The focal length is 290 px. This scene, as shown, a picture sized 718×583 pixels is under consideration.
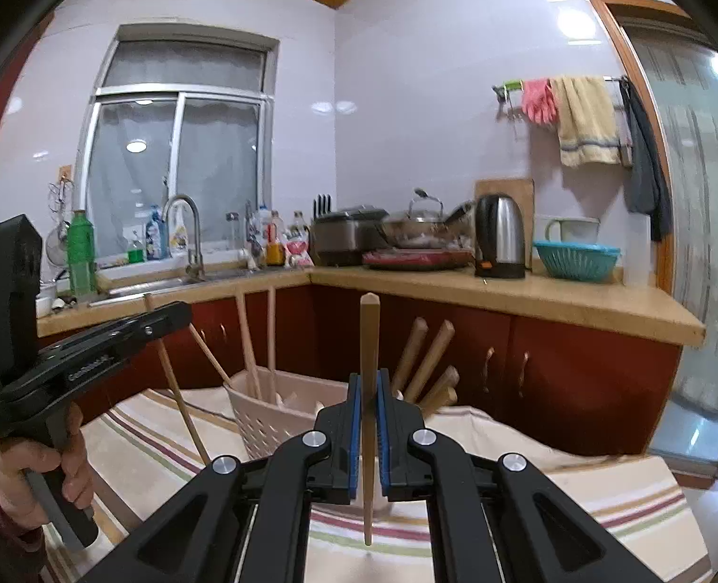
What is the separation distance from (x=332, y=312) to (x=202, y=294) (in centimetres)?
44.0

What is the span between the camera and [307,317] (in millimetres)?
1064

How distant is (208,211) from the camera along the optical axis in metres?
1.438

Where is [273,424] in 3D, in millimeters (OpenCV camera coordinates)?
(-85, 130, 256)

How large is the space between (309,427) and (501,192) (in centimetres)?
110.2

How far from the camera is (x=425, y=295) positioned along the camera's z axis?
2.209 ft

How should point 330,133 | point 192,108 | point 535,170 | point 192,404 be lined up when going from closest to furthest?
point 192,404
point 535,170
point 192,108
point 330,133

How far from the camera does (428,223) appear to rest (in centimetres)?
90.3

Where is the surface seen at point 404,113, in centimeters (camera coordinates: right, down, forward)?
(23.1, -94.8, 131.4)

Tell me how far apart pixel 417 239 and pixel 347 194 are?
931 millimetres

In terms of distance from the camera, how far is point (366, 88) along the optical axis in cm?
147.6

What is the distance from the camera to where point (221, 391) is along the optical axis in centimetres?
58.0

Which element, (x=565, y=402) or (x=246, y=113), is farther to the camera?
(x=246, y=113)

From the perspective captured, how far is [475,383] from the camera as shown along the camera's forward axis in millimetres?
600

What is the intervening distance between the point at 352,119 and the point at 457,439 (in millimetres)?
1804

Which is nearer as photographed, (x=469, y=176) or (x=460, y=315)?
(x=460, y=315)

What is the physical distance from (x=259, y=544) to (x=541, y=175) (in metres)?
1.212

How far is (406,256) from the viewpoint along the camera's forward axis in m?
0.891

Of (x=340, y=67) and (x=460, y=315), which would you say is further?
(x=340, y=67)

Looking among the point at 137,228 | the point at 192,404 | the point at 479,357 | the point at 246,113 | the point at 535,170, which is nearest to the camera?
the point at 192,404

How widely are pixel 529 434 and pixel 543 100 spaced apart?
1.055 m

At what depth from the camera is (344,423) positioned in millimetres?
86

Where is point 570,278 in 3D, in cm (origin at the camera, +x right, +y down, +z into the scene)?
(61.3, -4.9, 68.1)
